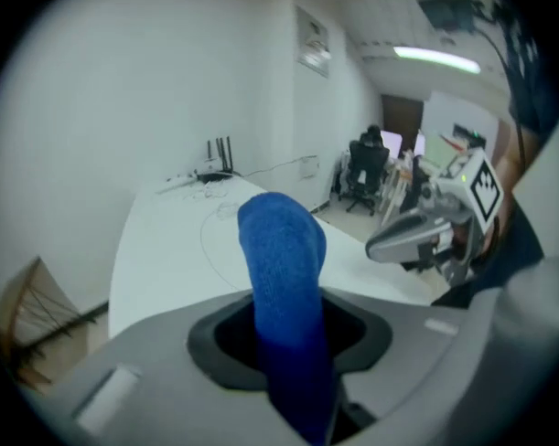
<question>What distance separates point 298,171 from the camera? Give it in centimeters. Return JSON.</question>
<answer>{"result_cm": 118.3}</answer>
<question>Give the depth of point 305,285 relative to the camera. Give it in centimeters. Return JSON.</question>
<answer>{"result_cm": 7.6}</answer>
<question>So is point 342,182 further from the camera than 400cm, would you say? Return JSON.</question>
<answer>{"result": false}</answer>
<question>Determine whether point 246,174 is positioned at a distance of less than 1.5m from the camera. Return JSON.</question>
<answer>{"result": true}</answer>
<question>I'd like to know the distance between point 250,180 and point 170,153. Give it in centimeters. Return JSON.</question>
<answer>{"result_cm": 58.9}</answer>
